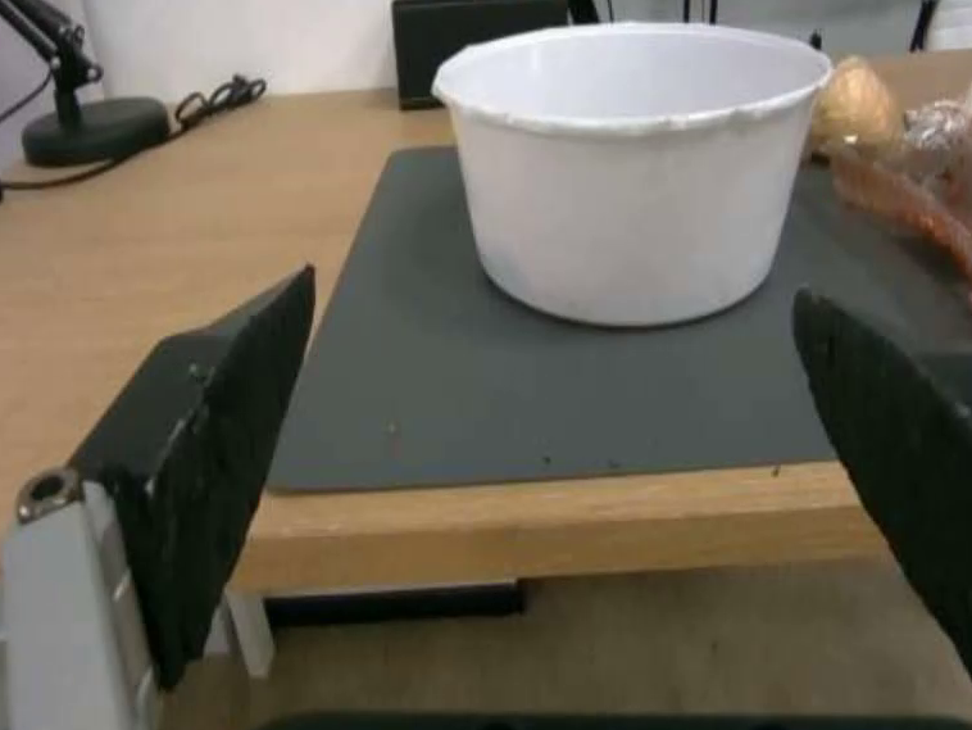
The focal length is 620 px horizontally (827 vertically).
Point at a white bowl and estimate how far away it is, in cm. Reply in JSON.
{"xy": [630, 153], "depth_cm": 28.4}
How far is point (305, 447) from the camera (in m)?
0.28
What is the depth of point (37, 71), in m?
0.81
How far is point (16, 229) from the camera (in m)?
0.52
